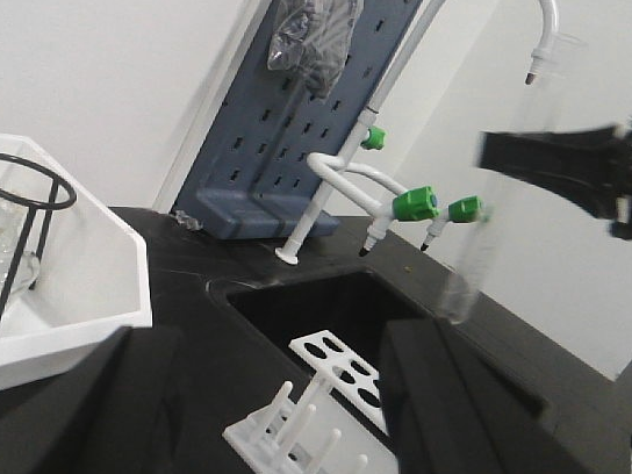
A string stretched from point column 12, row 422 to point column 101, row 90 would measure 66.3 centimeters.
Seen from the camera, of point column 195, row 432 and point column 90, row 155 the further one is point column 90, row 155.
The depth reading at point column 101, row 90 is 67.6 centimeters.
